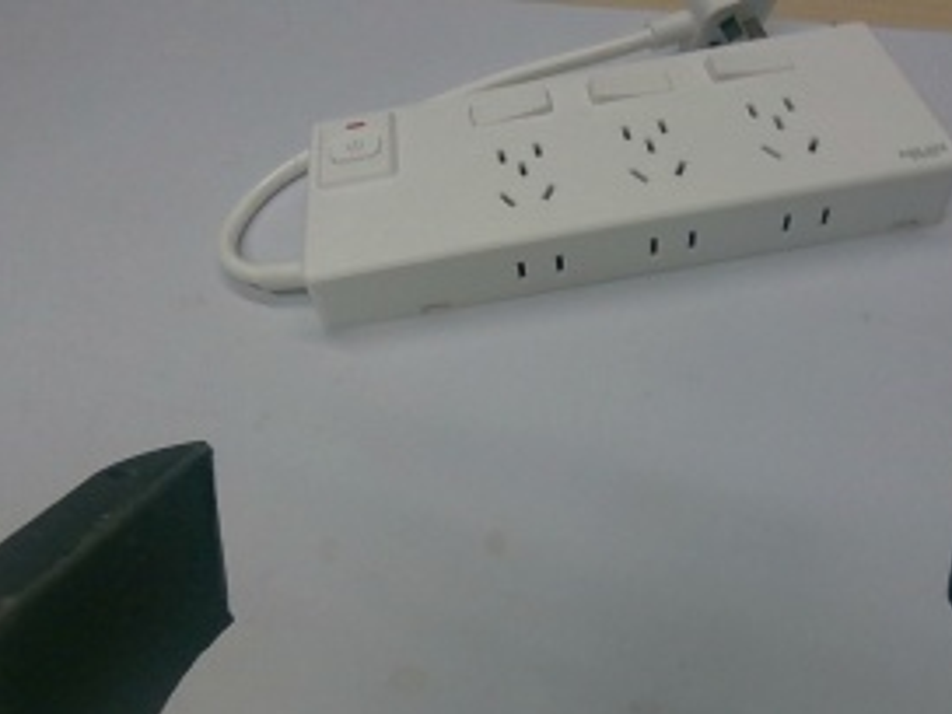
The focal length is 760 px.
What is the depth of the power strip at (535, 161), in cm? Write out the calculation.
True span ≈ 25.2 cm
Edge pixels: (228, 217), (913, 94)
Apparent span = √((913 − 228)² + (217 − 94)²) = 696 px
Distance = focal length × true span / apparent span = 760 × 25.2 / 696 = 27.5 cm
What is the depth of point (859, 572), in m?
0.190
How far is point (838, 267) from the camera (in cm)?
24.8
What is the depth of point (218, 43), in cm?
38.9
